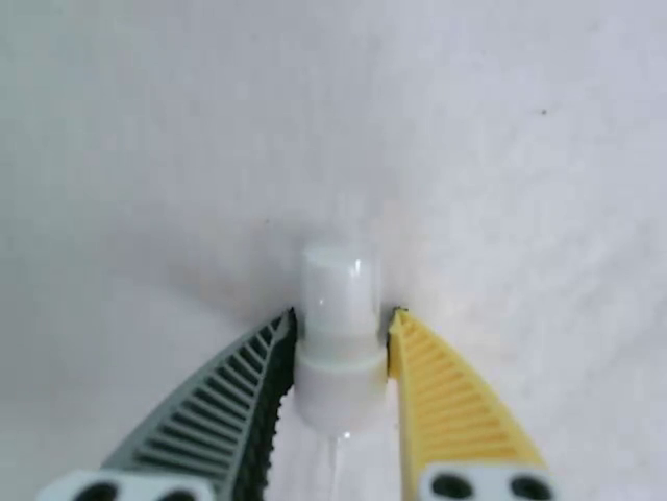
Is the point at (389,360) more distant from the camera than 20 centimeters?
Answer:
no
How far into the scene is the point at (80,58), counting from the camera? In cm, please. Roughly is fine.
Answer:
12 centimeters
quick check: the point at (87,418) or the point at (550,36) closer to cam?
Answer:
the point at (550,36)
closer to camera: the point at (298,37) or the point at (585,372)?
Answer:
the point at (298,37)
